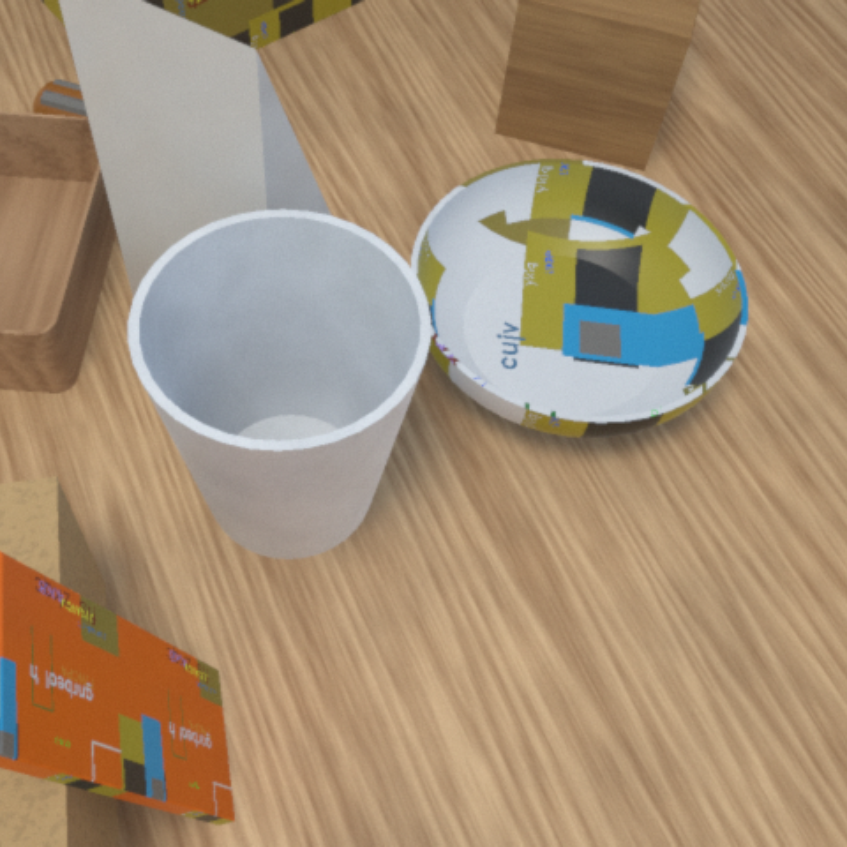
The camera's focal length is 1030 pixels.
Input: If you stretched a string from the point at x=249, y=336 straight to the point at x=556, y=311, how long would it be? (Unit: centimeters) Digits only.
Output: 13.5
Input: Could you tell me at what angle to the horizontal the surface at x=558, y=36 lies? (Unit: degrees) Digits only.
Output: 90
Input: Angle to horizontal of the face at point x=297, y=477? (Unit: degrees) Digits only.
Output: 82
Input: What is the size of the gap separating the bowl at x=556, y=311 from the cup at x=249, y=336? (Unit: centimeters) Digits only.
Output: 2.8
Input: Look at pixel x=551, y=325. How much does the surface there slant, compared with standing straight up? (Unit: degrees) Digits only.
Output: 90
